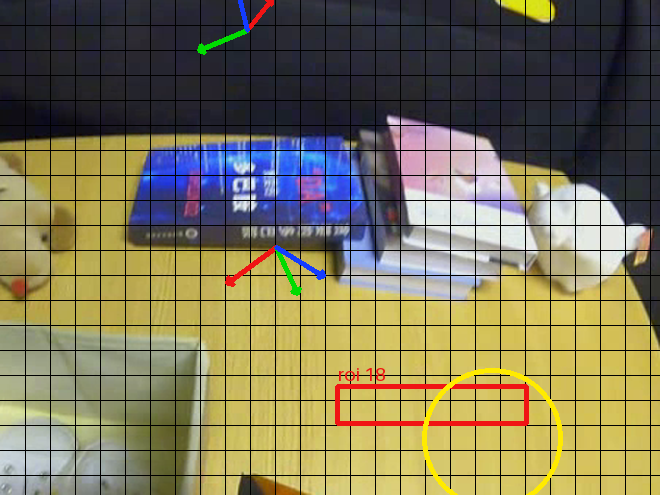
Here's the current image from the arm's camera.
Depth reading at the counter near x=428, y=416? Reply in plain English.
About 44.0 cm.

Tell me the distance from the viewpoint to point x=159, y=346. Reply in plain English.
It's about 25.4 cm away.

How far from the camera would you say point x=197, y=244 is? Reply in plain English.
The camera is 55.3 cm from point x=197, y=244.

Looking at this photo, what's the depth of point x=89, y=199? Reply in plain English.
The depth is 59.6 cm.

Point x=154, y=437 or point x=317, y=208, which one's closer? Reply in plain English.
That would be point x=154, y=437.

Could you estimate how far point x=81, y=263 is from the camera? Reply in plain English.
Depth: 50.2 cm.

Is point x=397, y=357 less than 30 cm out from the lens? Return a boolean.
False

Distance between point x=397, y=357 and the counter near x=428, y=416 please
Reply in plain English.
Best guess: 7.9 cm.

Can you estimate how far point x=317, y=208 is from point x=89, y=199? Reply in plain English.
Approximately 31.7 cm.

